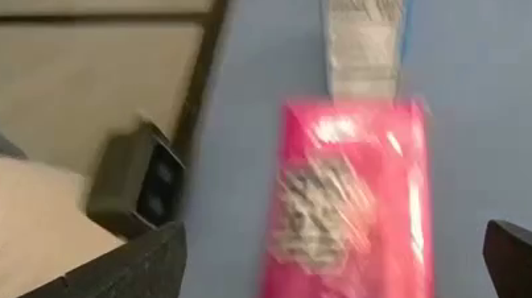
**Question:** Give the depth of the box at x=350, y=234 relative to the camera. [cm] Answer in a sentence.
**Answer:** The image puts the box at x=350, y=234 at a depth of 11 centimeters.

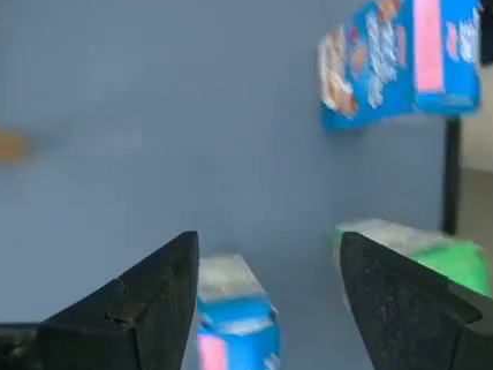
**Question:** Give the depth of the blue box at x=236, y=334 relative to the camera. [cm] Answer in a sentence.
**Answer:** The image puts the blue box at x=236, y=334 at a depth of 17 centimeters.

